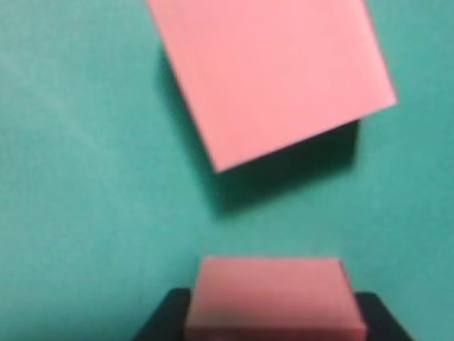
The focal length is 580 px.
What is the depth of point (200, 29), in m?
0.084
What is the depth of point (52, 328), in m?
0.125
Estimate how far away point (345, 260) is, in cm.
12.2
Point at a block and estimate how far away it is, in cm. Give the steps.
Position in the image: (262, 17)
Opposite edges: (176, 75), (364, 1)
Apparent size = sqrt((364 - 176)^2 + (75 - 1)^2) = 202 px
Real size: about 2.9 cm
Depth = focal length * real size / apparent size = 580 * 2.9 / 202 = 8.3 cm
